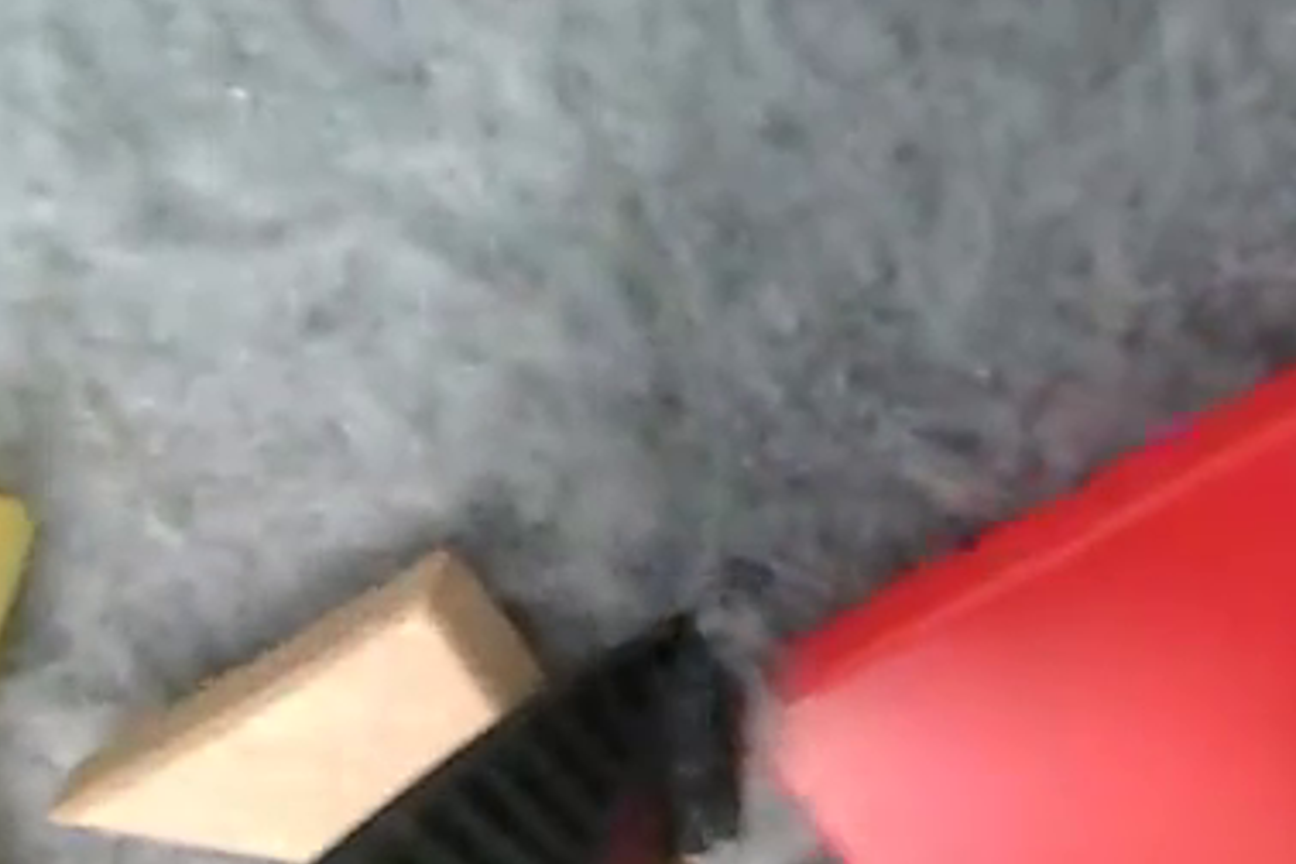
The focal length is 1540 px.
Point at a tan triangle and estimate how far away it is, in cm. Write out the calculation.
Position in the image: (286, 752)
Edges: (148, 835), (510, 625)
Size in pixels = sqrt((510 - 148)^2 + (835 - 625)^2) = 419 px
Actual size: about 3.1 cm
Distance from the camera = focal length * actual size / size in pixels = 1540 * 3.1 / 419 = 11.4 cm
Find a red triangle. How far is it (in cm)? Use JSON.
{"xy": [1126, 752], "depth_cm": 11.1}
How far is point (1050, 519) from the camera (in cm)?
10.8
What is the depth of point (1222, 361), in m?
0.11
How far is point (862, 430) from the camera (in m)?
0.11
